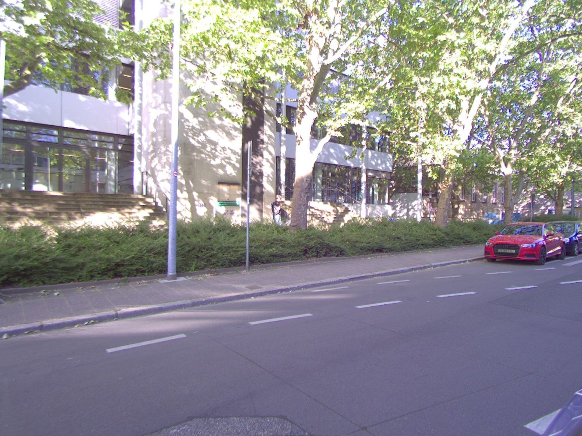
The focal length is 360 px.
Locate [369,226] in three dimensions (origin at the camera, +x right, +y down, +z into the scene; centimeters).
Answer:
(339, 34, 1547)

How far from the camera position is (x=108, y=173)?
20.1 m

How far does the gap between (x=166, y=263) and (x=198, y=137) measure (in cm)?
1006

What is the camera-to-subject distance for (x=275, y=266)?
9.91m

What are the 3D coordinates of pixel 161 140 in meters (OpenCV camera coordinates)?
(-5.92, -3.44, 16.61)

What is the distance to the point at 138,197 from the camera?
1589 cm

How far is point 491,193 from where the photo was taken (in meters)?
54.9

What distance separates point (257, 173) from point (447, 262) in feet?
35.1

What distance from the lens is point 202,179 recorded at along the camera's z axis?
1724cm

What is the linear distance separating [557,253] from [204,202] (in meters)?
14.5

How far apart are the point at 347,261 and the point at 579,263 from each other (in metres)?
7.77

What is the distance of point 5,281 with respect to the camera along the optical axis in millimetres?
6547

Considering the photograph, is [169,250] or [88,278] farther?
[169,250]

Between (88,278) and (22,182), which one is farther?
(22,182)

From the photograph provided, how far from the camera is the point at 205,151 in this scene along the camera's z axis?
1730cm

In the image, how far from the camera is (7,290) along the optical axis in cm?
640

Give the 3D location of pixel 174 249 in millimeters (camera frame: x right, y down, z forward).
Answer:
(-2748, 706, 8604)

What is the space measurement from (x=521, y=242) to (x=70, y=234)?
1317 cm

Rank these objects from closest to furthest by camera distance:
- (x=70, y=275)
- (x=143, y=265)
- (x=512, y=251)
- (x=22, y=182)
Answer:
(x=70, y=275)
(x=143, y=265)
(x=512, y=251)
(x=22, y=182)

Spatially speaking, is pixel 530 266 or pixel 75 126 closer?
pixel 530 266

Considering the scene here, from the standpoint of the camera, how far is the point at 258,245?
10085 mm

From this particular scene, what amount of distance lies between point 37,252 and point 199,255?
3301 mm

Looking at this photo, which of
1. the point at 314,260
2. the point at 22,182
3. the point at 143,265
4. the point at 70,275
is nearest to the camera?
the point at 70,275
